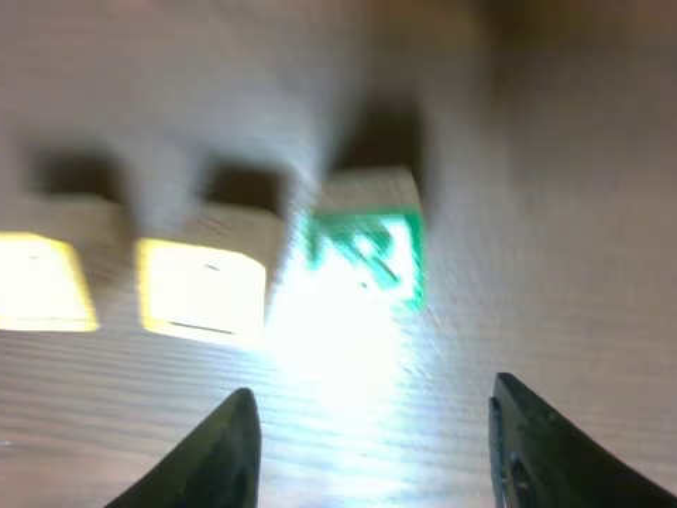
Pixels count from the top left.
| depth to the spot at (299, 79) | 131 millimetres |
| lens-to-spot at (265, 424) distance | 190 millimetres |
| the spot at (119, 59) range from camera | 133 millimetres |
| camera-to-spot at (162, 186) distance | 149 millimetres |
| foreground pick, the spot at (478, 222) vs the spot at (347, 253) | the spot at (347, 253) |
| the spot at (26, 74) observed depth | 138 millimetres |
